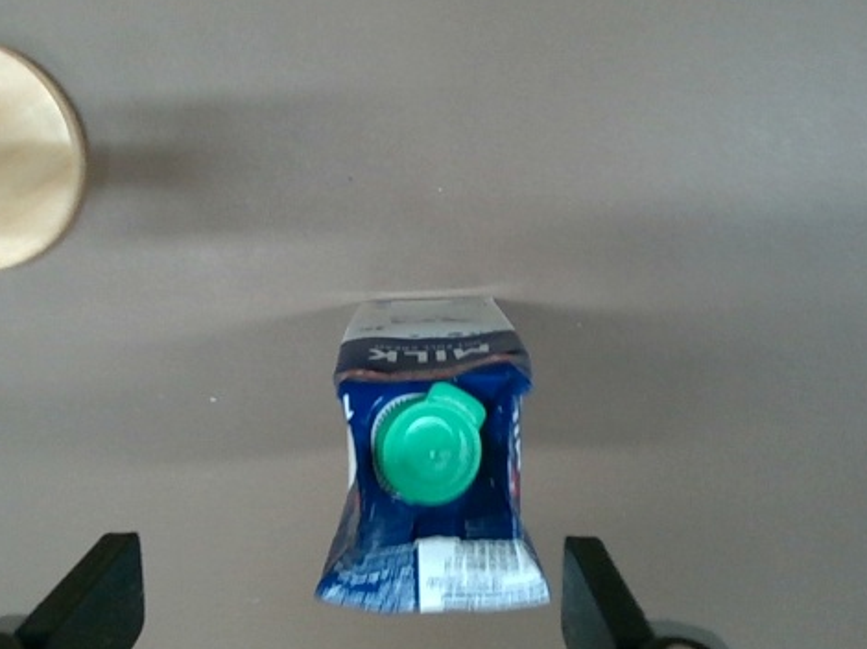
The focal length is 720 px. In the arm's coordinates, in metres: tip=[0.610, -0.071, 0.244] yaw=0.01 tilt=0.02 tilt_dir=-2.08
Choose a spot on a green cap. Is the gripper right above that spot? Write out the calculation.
Green cap: at (425, 437)
Spot straight below the gripper: (363, 504)
Gap right in the image ≈ 0.018 m
Gap up in the image ≈ 0.020 m
Image right, in the arm's axes = (cos(yaw), sin(yaw)) = (cos(0.01), sin(0.01)) = (1.000, 0.010)
Image up, in the arm's axes = (-sin(yaw), cos(yaw)) = (-0.010, 1.000)
Move = gap right × image right + gap up × image up = 0.018 × (1.000, 0.010) + 0.020 × (-0.010, 1.000) = (0.018, 0.020) m
New position = tip + move = (0.610, -0.071) + (0.018, 0.020) = (0.628, -0.051) m
Length of the move = √(0.018² + 0.020²) = 0.027 m
Lined up (within 0.02 m)? 0.027 ≥ 0.02, so no
